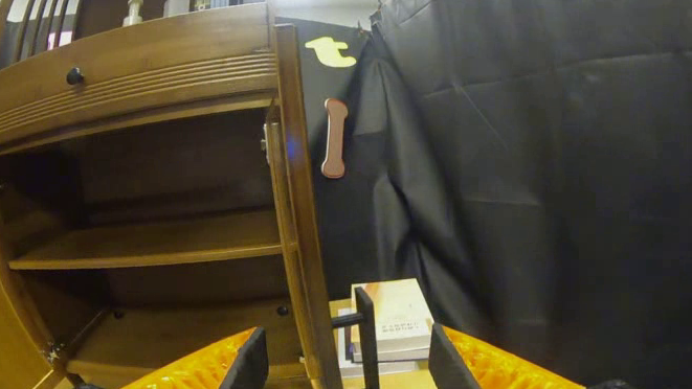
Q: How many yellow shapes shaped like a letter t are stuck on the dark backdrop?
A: Just one.
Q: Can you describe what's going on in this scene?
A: A brown wooden cabinet stands open on the left, showing its empty shelves, next to a wrinkled black cloth backdrop. A yellow letter and a brown shape are on the backdrop, and some books are stacked below them. Two orange gripper fingers reach in from the bottom of the view.
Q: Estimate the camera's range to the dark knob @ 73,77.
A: Approximately 30.8cm.
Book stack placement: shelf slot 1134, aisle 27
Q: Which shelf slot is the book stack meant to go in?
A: The book stack should go in shelf slot 1134.
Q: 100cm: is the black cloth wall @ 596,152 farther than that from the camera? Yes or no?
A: No.
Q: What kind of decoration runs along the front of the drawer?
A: Horizontal grooved lines run along the lower part of the drawer front.
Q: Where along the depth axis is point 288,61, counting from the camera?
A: Somewhere near 14.4cm.
